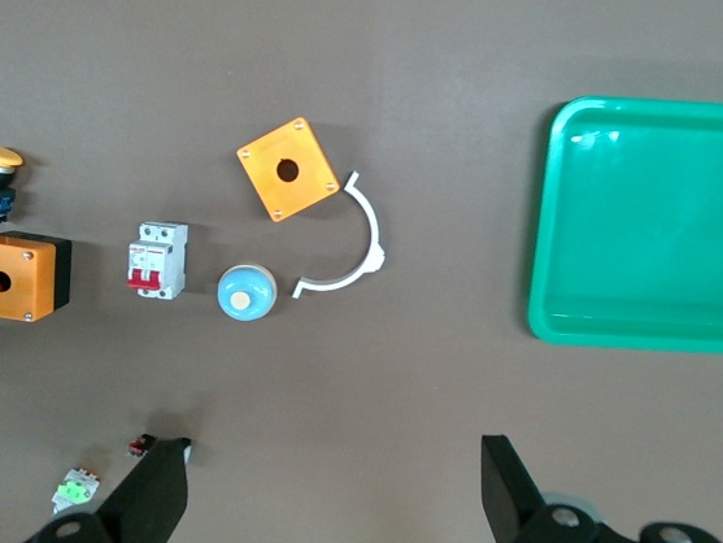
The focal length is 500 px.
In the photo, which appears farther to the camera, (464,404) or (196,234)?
(464,404)

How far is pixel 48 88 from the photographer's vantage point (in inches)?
20.67

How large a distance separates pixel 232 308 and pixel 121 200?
0.174 metres

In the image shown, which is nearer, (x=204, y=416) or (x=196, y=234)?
(x=196, y=234)

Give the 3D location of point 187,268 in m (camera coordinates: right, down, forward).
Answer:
(-0.196, -0.004, 0.568)

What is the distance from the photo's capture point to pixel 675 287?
56.5cm

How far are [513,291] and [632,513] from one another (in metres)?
0.340

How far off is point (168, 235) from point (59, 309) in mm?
183

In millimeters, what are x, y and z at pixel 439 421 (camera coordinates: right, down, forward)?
(94, 181, 608)

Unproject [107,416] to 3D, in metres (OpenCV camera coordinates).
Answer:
(-0.309, 0.176, 0.612)

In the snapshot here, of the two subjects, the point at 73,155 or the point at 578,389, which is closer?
the point at 73,155

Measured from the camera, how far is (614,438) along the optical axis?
610mm

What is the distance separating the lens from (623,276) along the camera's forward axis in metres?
0.563

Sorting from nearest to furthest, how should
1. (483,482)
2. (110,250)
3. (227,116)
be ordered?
(483,482) < (227,116) < (110,250)

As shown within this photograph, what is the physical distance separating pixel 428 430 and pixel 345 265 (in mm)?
227

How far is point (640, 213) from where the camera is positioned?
1.793 ft

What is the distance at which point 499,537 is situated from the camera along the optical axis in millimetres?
128

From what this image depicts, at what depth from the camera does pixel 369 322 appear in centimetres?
58.0

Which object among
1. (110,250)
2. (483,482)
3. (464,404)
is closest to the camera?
(483,482)

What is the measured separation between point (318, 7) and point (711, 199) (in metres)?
0.470

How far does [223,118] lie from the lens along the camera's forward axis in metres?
0.530

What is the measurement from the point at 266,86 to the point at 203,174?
11.7 cm

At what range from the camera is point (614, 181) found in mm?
539
